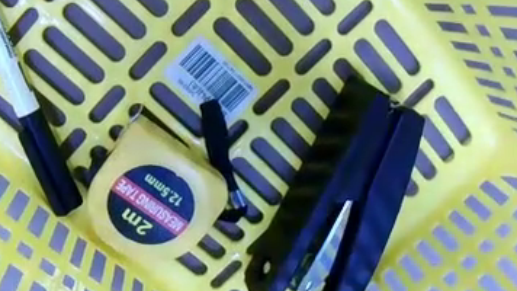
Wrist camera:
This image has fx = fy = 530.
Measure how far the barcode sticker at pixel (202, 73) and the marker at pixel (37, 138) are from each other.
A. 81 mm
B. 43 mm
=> A. 81 mm
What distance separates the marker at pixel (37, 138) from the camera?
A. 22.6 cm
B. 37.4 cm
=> A. 22.6 cm
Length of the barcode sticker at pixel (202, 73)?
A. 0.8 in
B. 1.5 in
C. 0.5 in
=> B. 1.5 in
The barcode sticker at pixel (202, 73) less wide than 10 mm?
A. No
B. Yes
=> A. No
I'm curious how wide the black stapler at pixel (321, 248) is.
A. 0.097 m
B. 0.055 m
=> B. 0.055 m
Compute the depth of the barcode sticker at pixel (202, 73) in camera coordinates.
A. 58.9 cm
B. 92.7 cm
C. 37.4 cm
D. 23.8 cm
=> D. 23.8 cm
